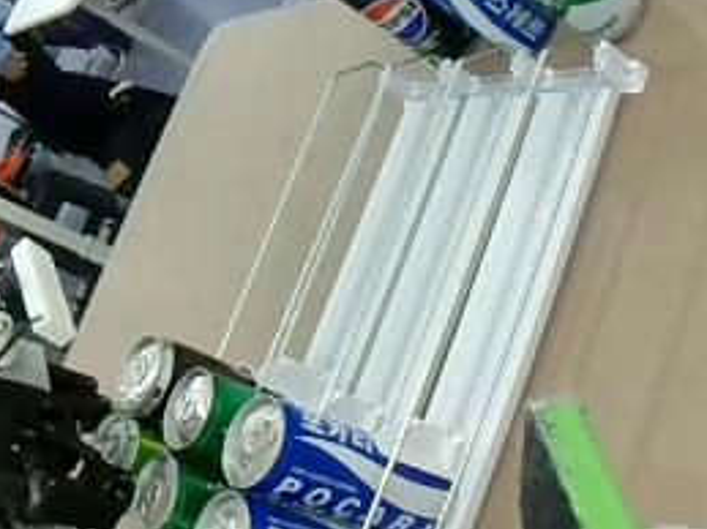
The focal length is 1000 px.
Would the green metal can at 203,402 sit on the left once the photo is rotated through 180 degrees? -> No
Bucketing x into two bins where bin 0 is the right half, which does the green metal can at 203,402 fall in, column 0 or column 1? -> Column 1
